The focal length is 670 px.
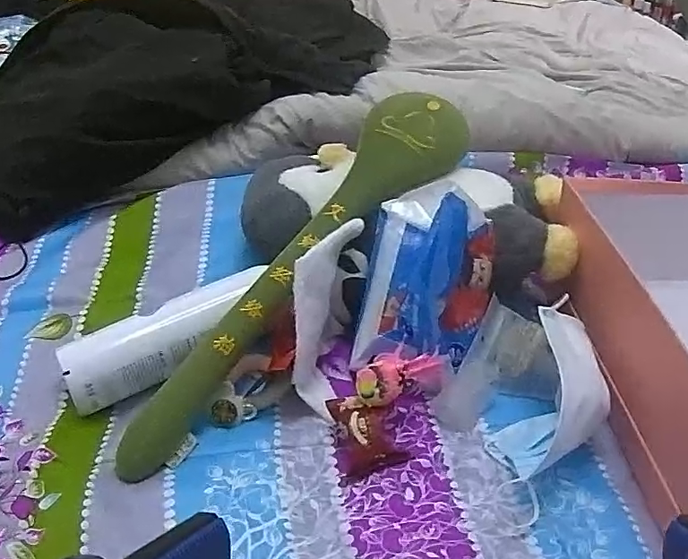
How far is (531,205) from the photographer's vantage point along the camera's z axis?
631mm

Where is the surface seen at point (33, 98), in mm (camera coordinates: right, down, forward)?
(-379, -225, 730)

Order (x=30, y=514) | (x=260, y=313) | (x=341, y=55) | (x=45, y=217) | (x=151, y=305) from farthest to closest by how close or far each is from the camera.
(x=341, y=55)
(x=45, y=217)
(x=151, y=305)
(x=260, y=313)
(x=30, y=514)

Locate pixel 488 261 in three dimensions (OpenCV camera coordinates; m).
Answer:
(0.117, -0.016, 0.540)

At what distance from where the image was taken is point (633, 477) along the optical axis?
44.3cm

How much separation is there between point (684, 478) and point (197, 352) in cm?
35.5

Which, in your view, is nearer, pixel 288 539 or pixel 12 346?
pixel 288 539

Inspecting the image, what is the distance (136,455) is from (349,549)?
0.166 meters

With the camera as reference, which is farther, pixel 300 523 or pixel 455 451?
pixel 455 451

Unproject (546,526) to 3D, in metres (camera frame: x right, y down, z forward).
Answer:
(0.131, 0.161, 0.404)

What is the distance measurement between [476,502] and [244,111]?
1.818 ft

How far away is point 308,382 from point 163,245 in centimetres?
27.7

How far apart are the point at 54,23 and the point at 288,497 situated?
0.709 metres

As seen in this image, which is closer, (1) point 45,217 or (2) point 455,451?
(2) point 455,451

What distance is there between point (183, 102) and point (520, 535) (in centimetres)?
58.5

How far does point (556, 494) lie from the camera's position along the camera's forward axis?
16.58 inches

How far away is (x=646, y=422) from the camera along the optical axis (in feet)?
1.415

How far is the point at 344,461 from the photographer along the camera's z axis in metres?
0.463

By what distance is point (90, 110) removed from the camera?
700mm

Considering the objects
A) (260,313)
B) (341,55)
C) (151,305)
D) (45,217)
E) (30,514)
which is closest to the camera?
(30,514)

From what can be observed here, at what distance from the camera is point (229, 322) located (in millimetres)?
509

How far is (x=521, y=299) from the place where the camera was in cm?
57.3

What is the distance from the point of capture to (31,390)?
20.43 inches
